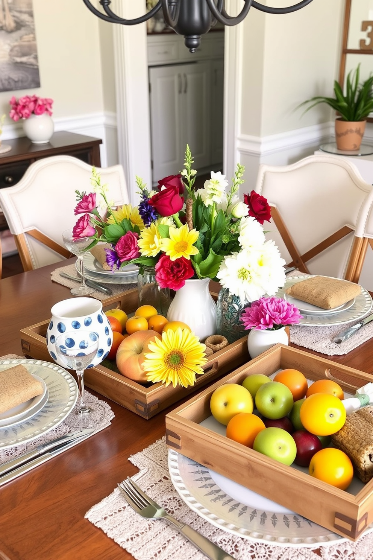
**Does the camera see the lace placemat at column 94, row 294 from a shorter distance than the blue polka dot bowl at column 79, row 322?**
no

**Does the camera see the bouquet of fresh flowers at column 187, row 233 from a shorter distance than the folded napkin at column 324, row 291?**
yes

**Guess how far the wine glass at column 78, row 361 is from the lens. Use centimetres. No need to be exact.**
174

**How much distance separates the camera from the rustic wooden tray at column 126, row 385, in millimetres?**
1804

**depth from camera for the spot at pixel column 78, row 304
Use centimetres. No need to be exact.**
186

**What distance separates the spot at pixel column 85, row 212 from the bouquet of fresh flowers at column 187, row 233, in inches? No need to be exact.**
11

